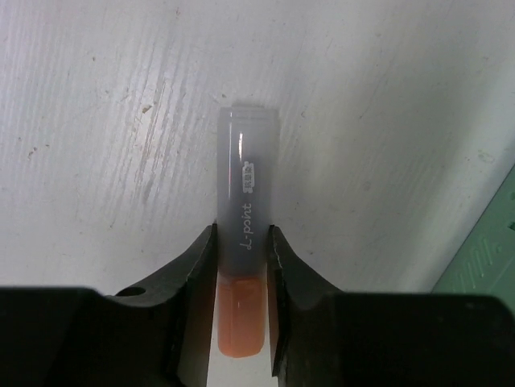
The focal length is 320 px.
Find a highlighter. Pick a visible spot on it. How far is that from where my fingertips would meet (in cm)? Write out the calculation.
Where the fingertips would meet: at (244, 233), depth ≈ 14.9 cm
Highlighter: at (245, 185), depth ≈ 13.6 cm
Ahead = object depth − fingertip depth = 13.6 − 14.9 = -1.3 cm
Right of the fingertips ≈ 0.1 cm
Down from the fingertips ≈ -2.2 cm
Total distance = √(ahead² + right² + down²) = √((-1.3)² + 0.1² + (-2.2)²) = 2.6 cm
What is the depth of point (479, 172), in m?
0.14
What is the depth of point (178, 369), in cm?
7.4
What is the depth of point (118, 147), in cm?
14.1
